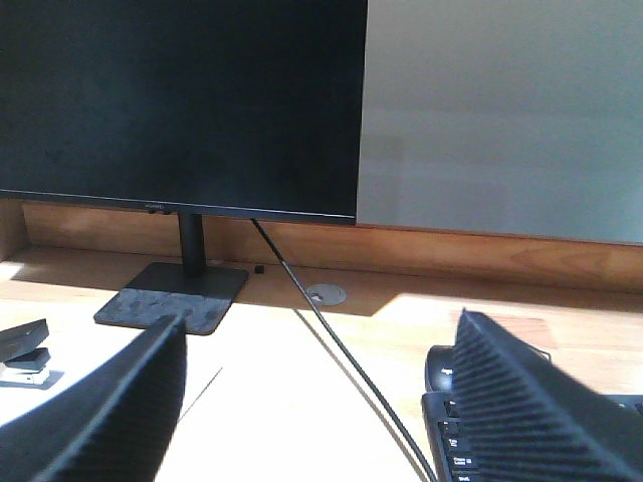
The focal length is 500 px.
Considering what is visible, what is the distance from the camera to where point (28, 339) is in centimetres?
52.9

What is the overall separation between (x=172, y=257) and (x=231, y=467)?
489 mm

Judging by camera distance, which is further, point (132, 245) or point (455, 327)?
point (132, 245)

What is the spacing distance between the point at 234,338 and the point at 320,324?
121mm

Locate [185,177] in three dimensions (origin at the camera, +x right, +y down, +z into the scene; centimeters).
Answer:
(-17.8, -6.1, 64.7)

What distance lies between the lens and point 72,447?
67 mm

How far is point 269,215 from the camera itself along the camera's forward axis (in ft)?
2.12

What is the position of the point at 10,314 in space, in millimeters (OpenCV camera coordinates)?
(-442, 129, 711)

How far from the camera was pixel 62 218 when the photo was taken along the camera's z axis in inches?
35.73

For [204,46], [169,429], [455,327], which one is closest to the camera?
[169,429]

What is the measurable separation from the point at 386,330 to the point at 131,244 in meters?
0.50

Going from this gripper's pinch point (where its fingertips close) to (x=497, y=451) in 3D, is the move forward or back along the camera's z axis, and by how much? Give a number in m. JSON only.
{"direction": "back", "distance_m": 0.022}

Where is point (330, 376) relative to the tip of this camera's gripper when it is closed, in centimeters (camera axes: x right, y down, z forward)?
(0.9, 15.3, 47.9)

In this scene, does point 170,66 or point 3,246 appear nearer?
point 170,66

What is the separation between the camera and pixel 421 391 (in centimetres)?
57.8

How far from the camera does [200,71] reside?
59.9 centimetres

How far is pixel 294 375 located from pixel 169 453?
0.544 ft

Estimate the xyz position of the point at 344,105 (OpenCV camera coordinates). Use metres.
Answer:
(0.025, -0.139, 0.584)

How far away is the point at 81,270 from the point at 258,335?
1.207 feet

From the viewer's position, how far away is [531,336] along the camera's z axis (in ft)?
2.23

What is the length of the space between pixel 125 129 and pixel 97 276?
0.30m

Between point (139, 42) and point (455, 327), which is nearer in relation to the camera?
point (139, 42)

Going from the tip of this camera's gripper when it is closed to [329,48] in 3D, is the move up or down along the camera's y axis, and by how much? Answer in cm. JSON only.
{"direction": "up", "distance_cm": 22.9}

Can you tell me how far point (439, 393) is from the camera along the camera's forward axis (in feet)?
1.74

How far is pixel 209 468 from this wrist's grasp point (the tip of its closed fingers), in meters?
0.42

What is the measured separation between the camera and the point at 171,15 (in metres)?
0.58

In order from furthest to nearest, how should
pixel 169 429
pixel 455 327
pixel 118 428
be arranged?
1. pixel 455 327
2. pixel 169 429
3. pixel 118 428
